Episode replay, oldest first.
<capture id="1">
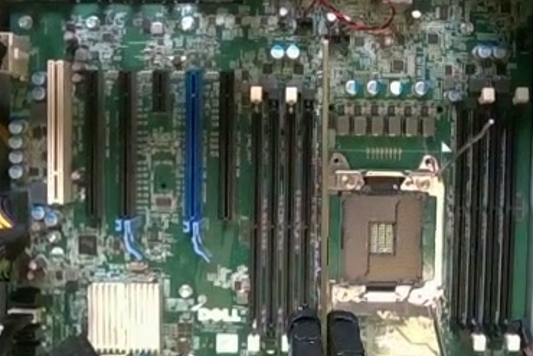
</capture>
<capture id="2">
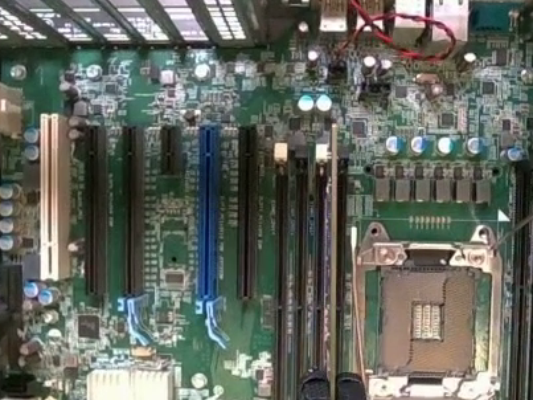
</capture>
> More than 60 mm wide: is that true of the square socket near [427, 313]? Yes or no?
no
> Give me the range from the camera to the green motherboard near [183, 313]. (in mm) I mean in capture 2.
282 mm, roughly.
